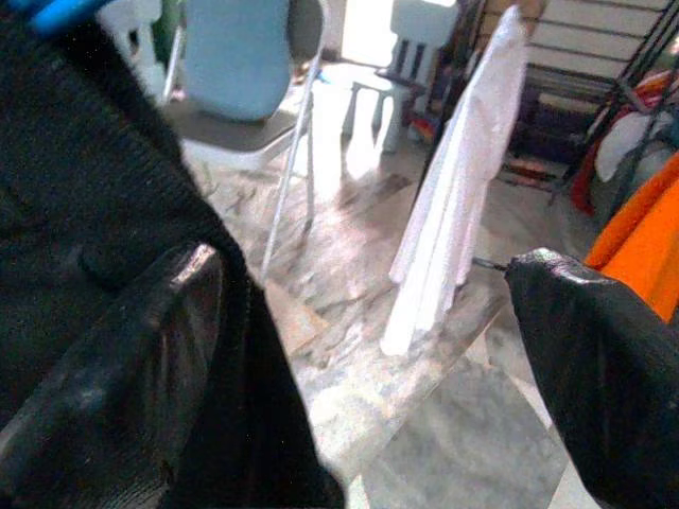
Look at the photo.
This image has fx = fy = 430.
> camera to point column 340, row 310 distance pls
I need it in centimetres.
106.9
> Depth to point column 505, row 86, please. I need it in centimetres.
70.6
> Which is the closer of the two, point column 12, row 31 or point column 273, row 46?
point column 12, row 31
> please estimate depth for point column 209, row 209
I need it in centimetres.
9.5
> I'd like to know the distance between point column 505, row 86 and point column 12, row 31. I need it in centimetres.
75.3
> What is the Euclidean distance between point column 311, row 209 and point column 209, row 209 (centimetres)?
121.0
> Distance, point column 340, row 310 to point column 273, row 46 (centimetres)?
64.7
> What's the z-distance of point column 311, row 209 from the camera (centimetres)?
129.8
